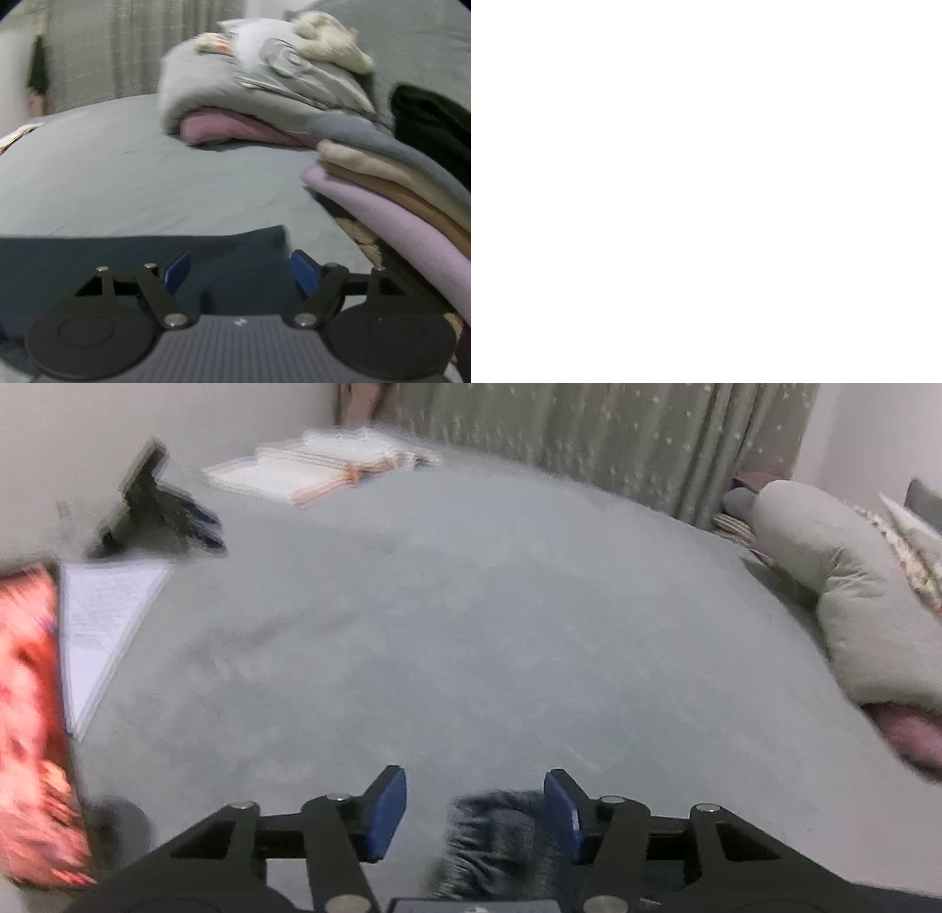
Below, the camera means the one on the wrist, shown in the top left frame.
How far does the camera sit from point [312, 97]?
a: 28.6 cm b: 46.7 cm

b: 46.7 cm

Give me the range from the camera to the grey bed at [117, 183].
a: 21.1 cm b: 36.2 cm

b: 36.2 cm

So is point [204, 40] further from the camera than 120 cm, would you say?
a: No b: Yes

a: No

Order point [165, 201] and point [259, 56] by distance to the camera: which is closest?
a: point [165, 201] b: point [259, 56]

a: point [165, 201]

Tell me which of point [273, 353] and point [165, 37] is more distant from the lens.
a: point [165, 37] b: point [273, 353]

a: point [165, 37]

Checking: how far is point [165, 201] from the grey bed at [117, 183]?
a: 19.9 cm b: 49.5 cm c: 31.4 cm d: 12.6 cm

d: 12.6 cm

Camera distance of point [137, 151]?
a: 10.1 cm b: 47.6 cm c: 21.9 cm

b: 47.6 cm

